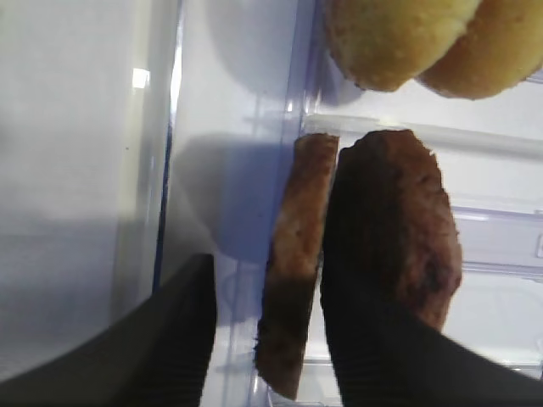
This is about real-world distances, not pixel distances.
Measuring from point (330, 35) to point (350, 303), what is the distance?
94 millimetres

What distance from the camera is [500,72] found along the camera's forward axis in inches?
4.91

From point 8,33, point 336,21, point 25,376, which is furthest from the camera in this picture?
point 8,33

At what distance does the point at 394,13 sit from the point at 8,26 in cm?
15.2

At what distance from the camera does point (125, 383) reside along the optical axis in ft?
0.189

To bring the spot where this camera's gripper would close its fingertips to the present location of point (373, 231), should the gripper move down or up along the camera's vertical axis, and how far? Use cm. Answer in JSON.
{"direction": "up", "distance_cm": 2.0}

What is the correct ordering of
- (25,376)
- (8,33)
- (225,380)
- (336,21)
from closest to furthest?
(25,376)
(336,21)
(8,33)
(225,380)

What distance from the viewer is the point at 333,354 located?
0.111 meters

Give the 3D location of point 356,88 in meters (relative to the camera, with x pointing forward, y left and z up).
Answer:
(0.197, -0.039, 0.049)

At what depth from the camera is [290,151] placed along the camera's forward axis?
197mm

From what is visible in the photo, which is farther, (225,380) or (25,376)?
(225,380)

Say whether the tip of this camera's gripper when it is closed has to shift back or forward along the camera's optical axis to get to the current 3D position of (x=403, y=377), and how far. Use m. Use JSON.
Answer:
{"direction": "back", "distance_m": 0.058}

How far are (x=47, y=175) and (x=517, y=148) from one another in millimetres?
227

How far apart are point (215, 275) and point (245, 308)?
2.3 cm

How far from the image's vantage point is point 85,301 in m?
0.190

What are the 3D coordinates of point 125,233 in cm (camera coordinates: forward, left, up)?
(18.8, 6.7, -1.9)

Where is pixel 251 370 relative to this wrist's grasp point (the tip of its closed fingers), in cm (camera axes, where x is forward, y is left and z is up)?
(9.1, 1.1, -5.8)

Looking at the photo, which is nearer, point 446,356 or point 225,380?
point 446,356

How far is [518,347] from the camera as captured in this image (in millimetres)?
235

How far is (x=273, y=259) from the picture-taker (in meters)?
0.110

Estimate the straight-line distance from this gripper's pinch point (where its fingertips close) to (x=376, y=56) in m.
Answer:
0.079

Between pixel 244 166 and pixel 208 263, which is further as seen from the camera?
pixel 244 166

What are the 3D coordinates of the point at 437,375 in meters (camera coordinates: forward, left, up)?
(0.061, -0.024, -0.027)

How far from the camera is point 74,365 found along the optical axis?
64 millimetres

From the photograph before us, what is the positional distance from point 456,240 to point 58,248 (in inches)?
6.37

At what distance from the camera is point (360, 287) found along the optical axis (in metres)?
0.096

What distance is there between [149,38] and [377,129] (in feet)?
0.367
